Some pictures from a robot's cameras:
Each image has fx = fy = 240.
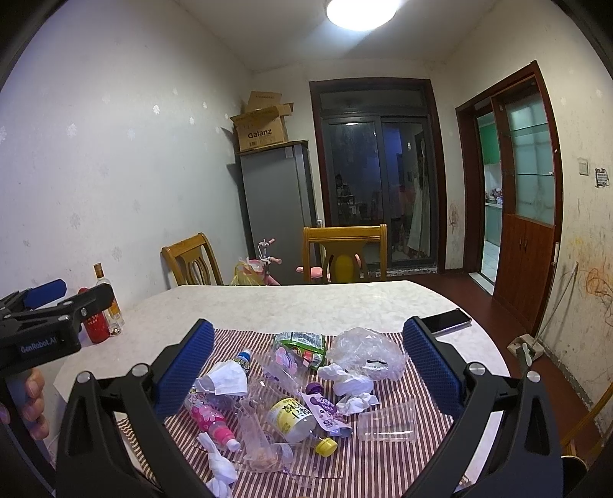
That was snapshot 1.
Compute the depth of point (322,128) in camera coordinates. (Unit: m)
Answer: approx. 2.46 metres
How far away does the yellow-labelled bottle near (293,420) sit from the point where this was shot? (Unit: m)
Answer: approx. 0.28 metres
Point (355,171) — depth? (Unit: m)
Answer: approx. 2.64 metres
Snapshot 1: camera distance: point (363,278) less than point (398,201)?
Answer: yes
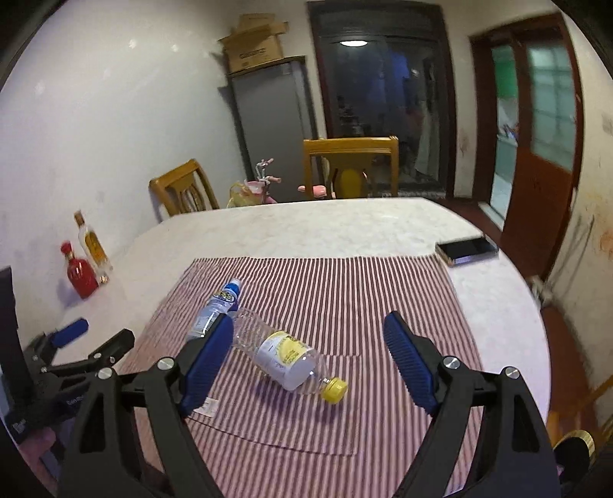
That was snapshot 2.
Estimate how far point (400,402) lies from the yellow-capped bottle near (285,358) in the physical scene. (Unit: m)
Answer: approx. 0.16 metres
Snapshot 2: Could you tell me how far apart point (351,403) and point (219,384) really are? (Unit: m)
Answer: approx. 0.19 metres
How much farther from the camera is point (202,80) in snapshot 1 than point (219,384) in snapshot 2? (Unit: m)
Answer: 1.02 metres
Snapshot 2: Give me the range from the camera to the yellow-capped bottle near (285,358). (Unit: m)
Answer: approx. 0.25 metres
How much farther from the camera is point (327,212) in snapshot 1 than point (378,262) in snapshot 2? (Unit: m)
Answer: 2.20 metres
